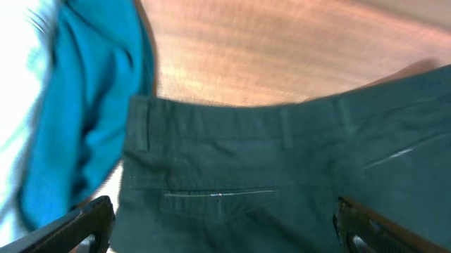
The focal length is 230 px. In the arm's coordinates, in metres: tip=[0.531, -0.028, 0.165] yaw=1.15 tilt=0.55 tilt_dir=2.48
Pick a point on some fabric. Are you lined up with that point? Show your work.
Fabric: pixel (240, 173)
Going straight down, the gripper lands at: (203, 166)
Gap right in the picture ~ 0.044 m
Gap up in the picture ~ -0.009 m
Picture right, in the arm's axes = (cos(yaw), sin(yaw)) = (cos(1.15), sin(1.15)) = (0.408, 0.913)
Picture up, in the arm's axes = (-sin(yaw), cos(yaw)) = (-0.913, 0.408)
Move = gap right * picture right + gap up * picture up = 0.044 * (0.408, 0.913) + (-0.009) * (-0.913, 0.408) = (0.026, 0.036) m
Goal = tip + move = (0.531, -0.028) + (0.026, 0.036) = (0.557, 0.008) m
Length of the move = sqrt(0.026**2 + 0.036**2) = 0.044 m
Lined up (within 0.02 m)? 0.044 >= 0.02, so no
